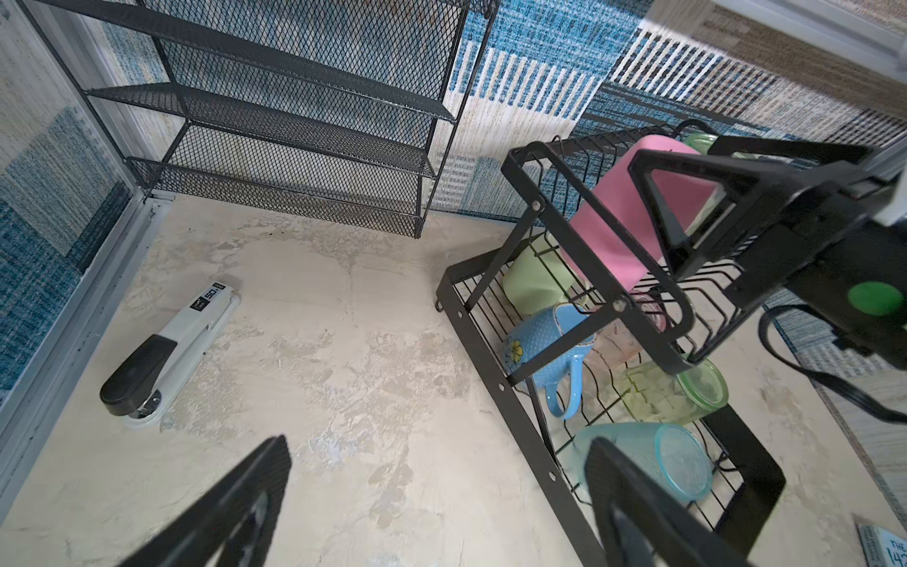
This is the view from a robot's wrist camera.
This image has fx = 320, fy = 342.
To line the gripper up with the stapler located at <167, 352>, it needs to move twenty-six centimetres left.
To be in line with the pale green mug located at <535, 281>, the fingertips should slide thirteen centimetres right.
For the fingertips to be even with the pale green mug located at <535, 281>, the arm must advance thirty-two centimetres.
